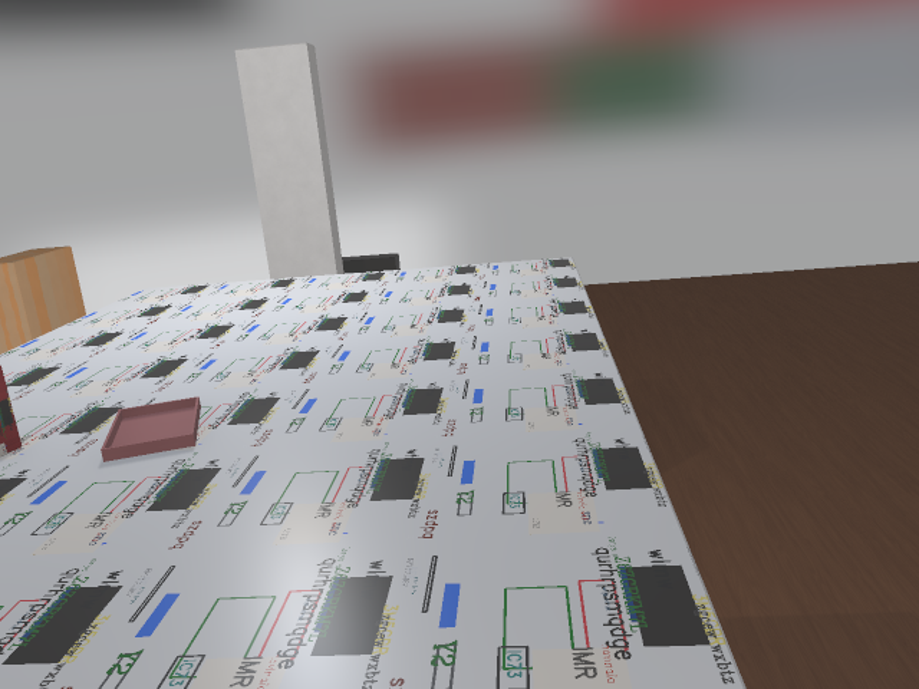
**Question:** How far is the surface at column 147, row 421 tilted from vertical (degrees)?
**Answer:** approx. 89°

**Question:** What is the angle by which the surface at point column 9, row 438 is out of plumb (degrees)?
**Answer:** approx. 0°

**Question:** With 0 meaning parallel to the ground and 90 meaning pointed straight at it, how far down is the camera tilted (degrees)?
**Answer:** approx. 16°

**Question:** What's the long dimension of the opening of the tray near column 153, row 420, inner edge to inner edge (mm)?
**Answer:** approx. 107 mm

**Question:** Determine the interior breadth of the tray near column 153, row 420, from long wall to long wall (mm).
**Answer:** approx. 74 mm

